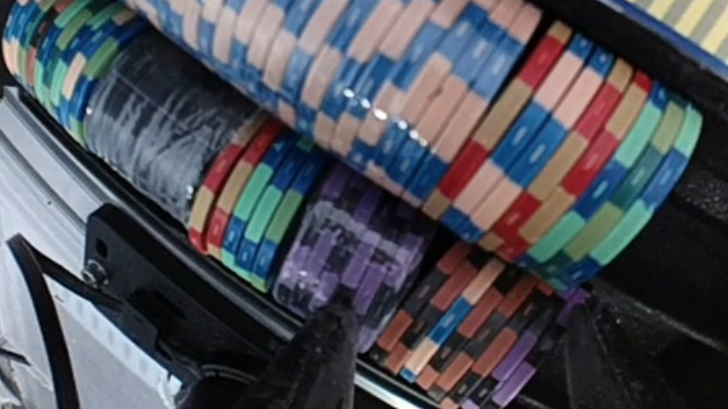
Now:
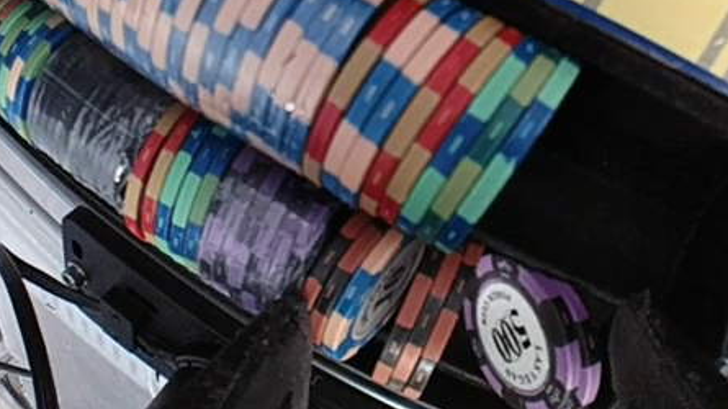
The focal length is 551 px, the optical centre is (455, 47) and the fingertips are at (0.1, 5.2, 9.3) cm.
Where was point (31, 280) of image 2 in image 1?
[49, 274]
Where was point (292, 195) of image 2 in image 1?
[386, 223]
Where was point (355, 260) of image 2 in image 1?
[450, 297]
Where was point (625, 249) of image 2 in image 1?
[699, 282]
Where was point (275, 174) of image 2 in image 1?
[369, 199]
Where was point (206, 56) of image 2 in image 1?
[334, 82]
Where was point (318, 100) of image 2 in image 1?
[463, 139]
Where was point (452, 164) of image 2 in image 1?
[594, 208]
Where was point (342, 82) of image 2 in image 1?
[490, 122]
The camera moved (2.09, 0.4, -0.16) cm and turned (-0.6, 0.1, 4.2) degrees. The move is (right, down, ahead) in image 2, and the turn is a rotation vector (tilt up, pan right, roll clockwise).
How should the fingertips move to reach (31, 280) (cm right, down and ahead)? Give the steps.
Match in image 1: (49, 274)
Lens distortion: too large to triangulate
Depth by eye ≈ 16.8 cm
Right of the camera ≈ -17.6 cm
Down from the camera ≈ 9.7 cm
From the fingertips = (right, down, depth) - fingertips = (-17.6, 9.7, 16.8) - (0.1, 5.2, 9.3) = (-17.7, 4.5, 7.5) cm
Would closing now pinch that exact spot? no
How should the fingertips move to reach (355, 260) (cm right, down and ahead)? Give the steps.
Match in image 1: (450, 297)
Lens distortion: large, but it mostly cancels out here
Corrected for the turn = (450, 297) rotated by (0.6, -0.1, -4.2) degrees = (467, 290)
Shift in x = 467 - 355 = 112 px
Pixels from centre = 467 - 455 = 12 px
Depth = (focal length * move right - pixels from centre * move ahead) / shift = (551 * 2.09 - 12 * (-0.16)) / 112 = (1151.59 - (-1.92)) / 112 = 1153.51 / 112 = 10.3 cm
Right of the camera ≈ -2.0 cm
Down from the camera ≈ 4.3 cm
From the fingertips = (right, down, depth) - fingertips = (-2.0, 4.3, 10.3) - (0.1, 5.2, 9.3) = (-2.1, -0.9, 1.0) cm
Would closing now pinch that exact spot? maybe
